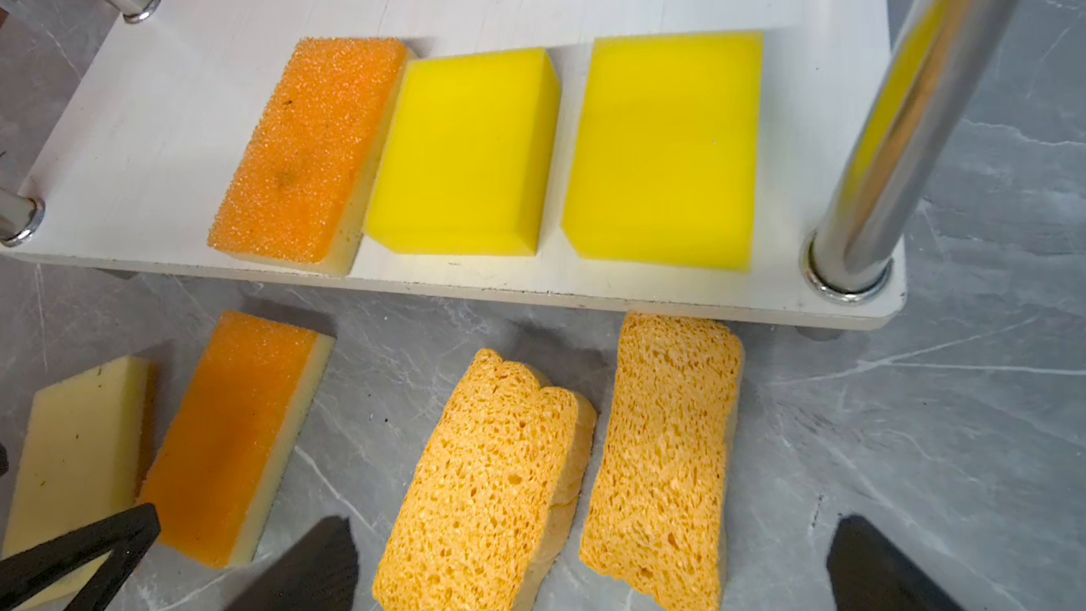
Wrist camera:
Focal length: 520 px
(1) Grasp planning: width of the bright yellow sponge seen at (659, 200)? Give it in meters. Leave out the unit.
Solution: 0.068
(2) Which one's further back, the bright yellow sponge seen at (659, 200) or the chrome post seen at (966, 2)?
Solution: bright yellow sponge
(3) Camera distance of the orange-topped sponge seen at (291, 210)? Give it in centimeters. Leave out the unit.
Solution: 23.9
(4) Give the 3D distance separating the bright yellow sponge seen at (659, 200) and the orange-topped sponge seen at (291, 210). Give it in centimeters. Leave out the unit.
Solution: 17.2
